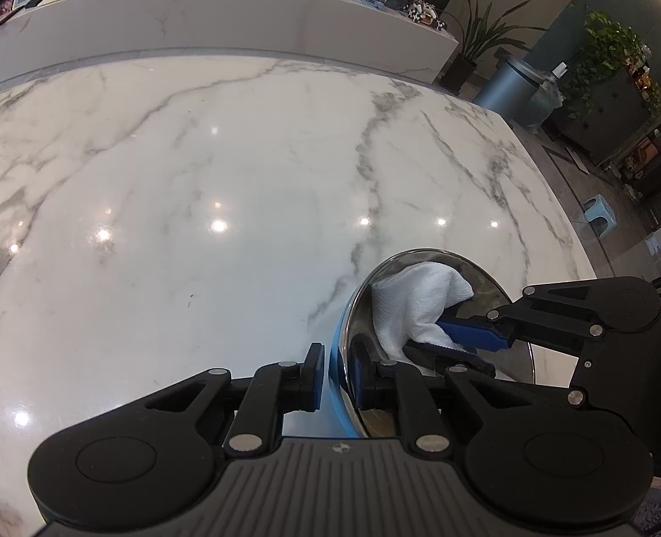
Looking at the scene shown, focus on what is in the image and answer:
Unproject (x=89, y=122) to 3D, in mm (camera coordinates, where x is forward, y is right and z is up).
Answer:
(219, -235, 142)

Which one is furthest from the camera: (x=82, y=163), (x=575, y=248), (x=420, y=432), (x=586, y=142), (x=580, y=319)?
(x=586, y=142)

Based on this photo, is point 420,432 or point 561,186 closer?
point 420,432

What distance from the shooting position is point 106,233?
0.608 feet

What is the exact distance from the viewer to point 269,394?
0.275 ft

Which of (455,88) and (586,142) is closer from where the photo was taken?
(455,88)

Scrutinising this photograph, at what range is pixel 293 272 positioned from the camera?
223 millimetres

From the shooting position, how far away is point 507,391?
0.075 m

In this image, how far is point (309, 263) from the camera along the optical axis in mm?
231

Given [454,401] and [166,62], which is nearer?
[454,401]

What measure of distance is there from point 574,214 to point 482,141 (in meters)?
1.560

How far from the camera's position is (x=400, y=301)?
7.04 inches

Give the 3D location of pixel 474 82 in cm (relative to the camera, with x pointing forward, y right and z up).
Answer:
(159.7, 89.0, 116.9)

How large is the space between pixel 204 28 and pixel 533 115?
6.319 feet

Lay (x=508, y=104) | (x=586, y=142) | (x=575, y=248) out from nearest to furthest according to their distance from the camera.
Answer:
1. (x=575, y=248)
2. (x=508, y=104)
3. (x=586, y=142)

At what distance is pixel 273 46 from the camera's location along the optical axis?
1070 mm

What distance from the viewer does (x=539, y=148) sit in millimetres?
1660

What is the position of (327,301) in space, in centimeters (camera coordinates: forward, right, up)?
(22.1, -0.2, -2.3)

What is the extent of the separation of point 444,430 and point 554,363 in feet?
1.024

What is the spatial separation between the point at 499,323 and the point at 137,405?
0.561 ft

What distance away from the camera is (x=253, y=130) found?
0.902ft

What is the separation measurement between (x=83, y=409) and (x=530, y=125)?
93.22 inches

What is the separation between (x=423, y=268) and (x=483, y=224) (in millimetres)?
202
